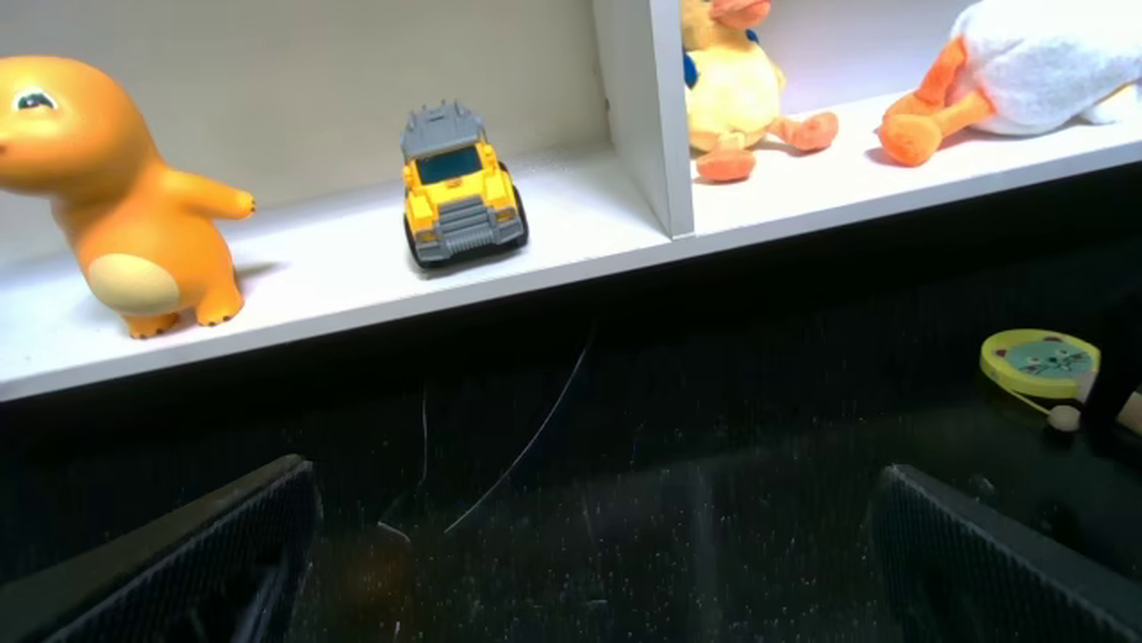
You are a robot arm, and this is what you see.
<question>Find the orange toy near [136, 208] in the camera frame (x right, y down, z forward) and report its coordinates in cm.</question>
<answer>[-20.0, -5.4, 27.2]</answer>
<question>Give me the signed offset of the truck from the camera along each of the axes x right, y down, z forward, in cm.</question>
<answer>[-4.5, -5.2, 28.6]</answer>
